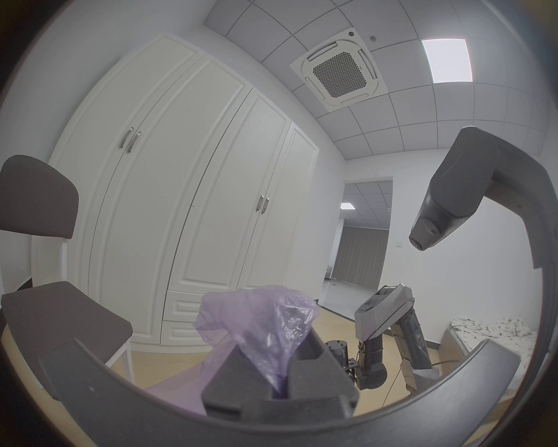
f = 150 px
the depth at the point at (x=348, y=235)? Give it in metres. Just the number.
5.95
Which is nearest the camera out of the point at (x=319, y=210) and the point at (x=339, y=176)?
point at (x=319, y=210)
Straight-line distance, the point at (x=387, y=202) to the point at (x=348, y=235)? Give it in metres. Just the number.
2.40
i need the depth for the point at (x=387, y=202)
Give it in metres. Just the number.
3.86
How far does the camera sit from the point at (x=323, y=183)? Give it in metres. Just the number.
2.35
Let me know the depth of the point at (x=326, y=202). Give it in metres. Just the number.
2.44
